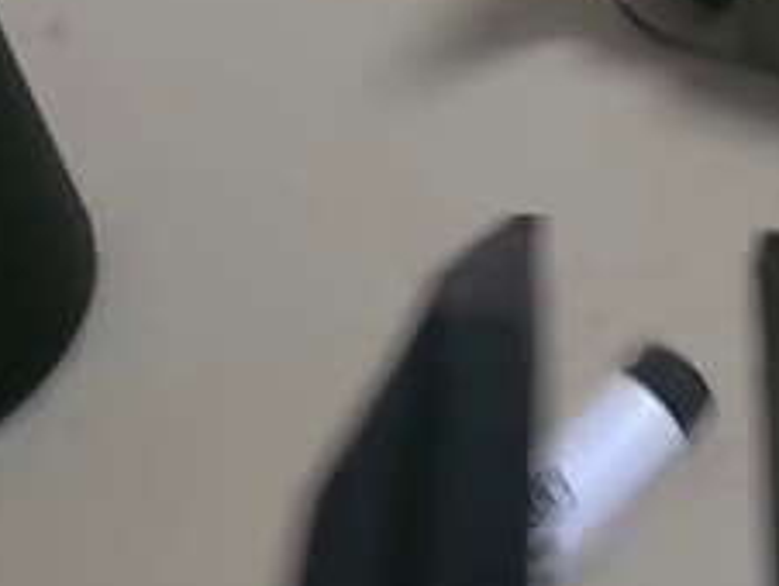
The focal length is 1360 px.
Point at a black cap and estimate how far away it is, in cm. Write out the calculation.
Location: (660, 370)
Opposite edges: (642, 350), (703, 415)
Size in pixels = sqrt((703 - 642)^2 + (415 - 350)^2) = 89 px
Physical size ≈ 1.3 cm
Distance = focal length * physical size / size in pixels = 1360 * 1.3 / 89 = 19.9 cm
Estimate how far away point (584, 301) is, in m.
0.217
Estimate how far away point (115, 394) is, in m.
0.215
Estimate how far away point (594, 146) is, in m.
0.238
